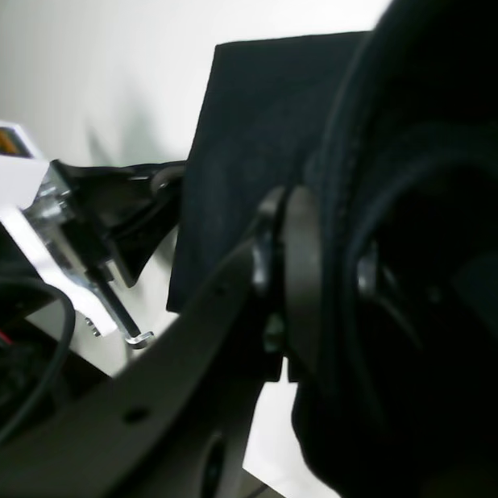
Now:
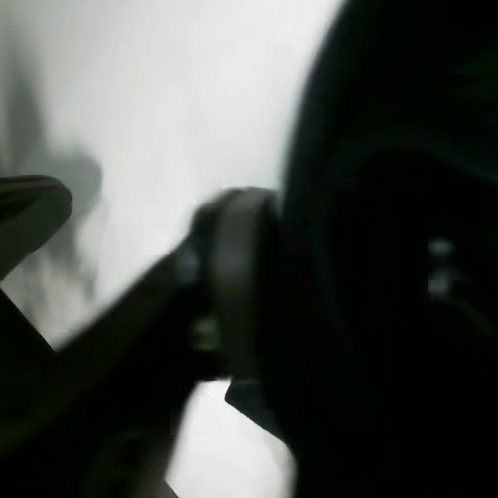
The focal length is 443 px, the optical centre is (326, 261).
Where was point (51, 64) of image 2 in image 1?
[43, 141]
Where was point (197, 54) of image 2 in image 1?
[135, 112]
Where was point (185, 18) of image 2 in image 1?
[125, 93]
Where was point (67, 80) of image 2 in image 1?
[55, 149]
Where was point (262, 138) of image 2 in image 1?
[176, 151]
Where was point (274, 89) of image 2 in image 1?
[179, 122]
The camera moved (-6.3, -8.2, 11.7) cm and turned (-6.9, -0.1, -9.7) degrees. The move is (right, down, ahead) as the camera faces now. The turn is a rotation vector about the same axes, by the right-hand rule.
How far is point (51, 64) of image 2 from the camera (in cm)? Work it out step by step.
Match in image 1: (43, 141)
Lens distortion: small
Corrected for the turn = (43, 141) rotated by (6.9, 0.1, 9.7) degrees = (61, 33)
Parallax in y = 33 − 64 = -31 px
Pixels from centre = 33 − 261 = -228 px
Depth = (focal length × move down − pixels from centre × move ahead) / parallax = (443 × (-8.2) − (-228) × 11.7) / (-31) = (-3632.6 − (-2667.6)) / (-31) = -965 / (-31) = 31.1 cm
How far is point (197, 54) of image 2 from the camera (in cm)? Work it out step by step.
Match in image 1: (135, 112)
Lens distortion: small
Corrected for the turn = (135, 112) rotated by (6.9, 0.1, 9.7) degrees = (160, 18)
Parallax in x = 160 − 197 = -37 px
Pixels from centre = 160 − 326 = -166 px
Depth = (focal length × move right − pixels from centre × move ahead) / parallax = (443 × (-6.3) − (-166) × 11.7) / (-37) = (-2790.9 − (-1942.2)) / (-37) = -848.7 / (-37) = 22.9 cm
